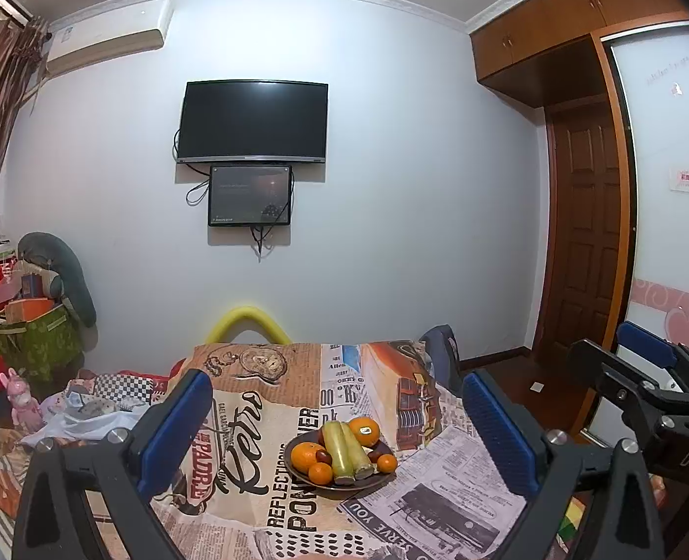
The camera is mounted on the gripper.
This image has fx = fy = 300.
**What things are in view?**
There are two wall screens, an air conditioner, a plate of fruit, a printed cloth, a yellow curved tube, a pink toy, a green bag, wooden cabinets, a door and gripper arms.

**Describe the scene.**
A room with pale walls has two dark screens mounted on the wall and an air conditioner up in the left corner. In front is a surface covered with a newspaper-print cloth, with a dark plate of fruit on it. Black and blue gripper parts show at the sides, and there is a brown wooden door on the right.

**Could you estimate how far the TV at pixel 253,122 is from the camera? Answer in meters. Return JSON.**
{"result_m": 1.27}

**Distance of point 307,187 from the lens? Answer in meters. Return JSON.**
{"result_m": 1.48}

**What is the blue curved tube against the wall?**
The curved tube is yellow, not blue.

